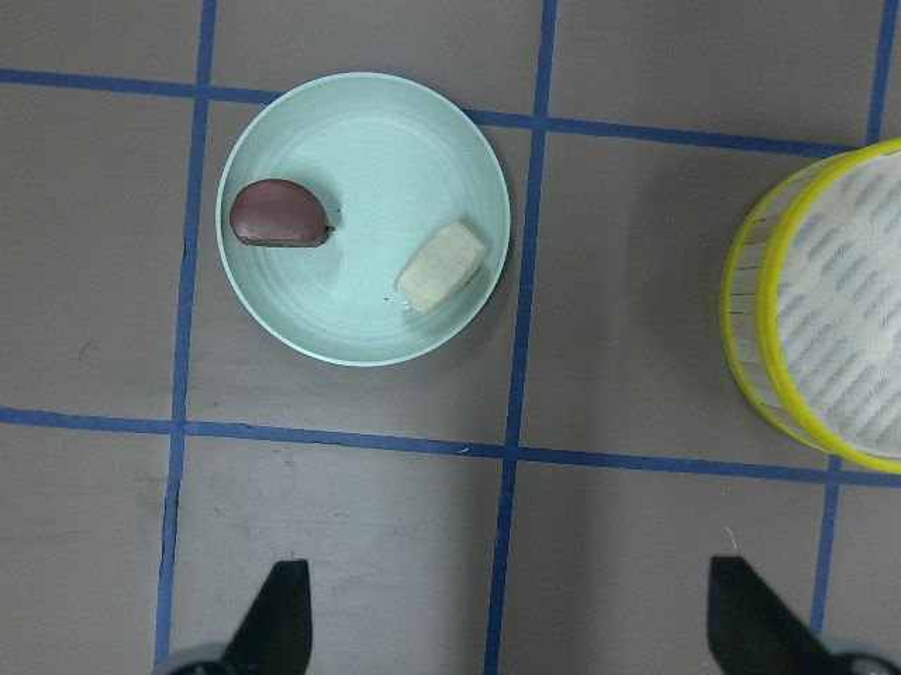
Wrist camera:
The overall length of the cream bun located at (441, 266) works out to 6 cm.
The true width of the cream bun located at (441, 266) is 4 cm.
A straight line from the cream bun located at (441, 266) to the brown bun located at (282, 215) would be 11 cm long.
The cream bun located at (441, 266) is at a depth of 42 cm.
